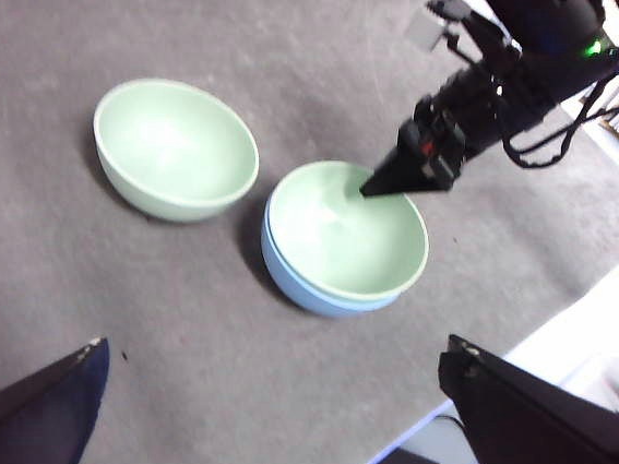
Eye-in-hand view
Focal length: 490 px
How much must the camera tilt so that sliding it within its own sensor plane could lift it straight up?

approximately 44°

